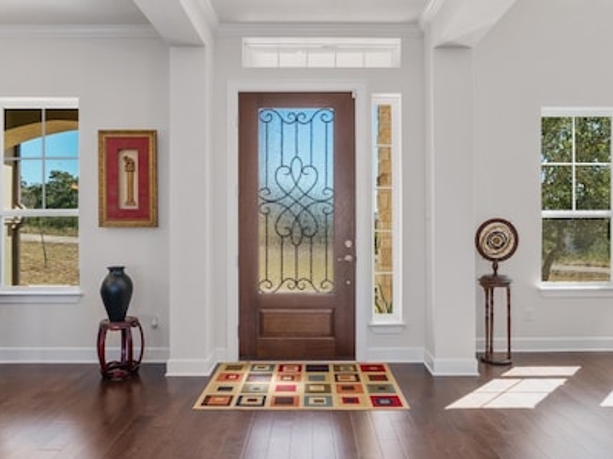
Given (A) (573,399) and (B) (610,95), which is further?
(B) (610,95)

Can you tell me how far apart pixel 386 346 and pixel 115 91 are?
3.29 meters

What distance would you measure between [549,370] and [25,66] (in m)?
5.21

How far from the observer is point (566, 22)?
5.28 m

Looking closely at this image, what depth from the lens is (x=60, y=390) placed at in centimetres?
425

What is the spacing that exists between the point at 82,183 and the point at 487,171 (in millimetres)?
3675

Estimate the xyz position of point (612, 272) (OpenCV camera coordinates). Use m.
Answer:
(2.92, 0.41, 5.47)

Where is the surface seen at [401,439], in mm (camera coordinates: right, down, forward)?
(534, 1181, 3226)

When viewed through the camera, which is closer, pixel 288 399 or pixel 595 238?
pixel 288 399

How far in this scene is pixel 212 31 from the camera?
4.97 metres

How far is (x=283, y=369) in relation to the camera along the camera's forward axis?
15.5 feet

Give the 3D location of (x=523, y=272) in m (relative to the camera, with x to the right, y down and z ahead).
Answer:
(2.01, 0.40, 5.33)

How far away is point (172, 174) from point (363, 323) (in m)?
2.05

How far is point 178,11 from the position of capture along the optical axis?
3968mm

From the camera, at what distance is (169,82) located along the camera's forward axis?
4854 mm

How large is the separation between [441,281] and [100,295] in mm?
2841

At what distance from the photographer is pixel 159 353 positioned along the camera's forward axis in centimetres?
509

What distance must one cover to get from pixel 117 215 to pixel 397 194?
249 cm

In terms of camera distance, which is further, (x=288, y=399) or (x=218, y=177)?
(x=218, y=177)

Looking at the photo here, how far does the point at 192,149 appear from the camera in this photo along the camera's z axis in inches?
185

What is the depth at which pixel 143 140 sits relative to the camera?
5.06 m
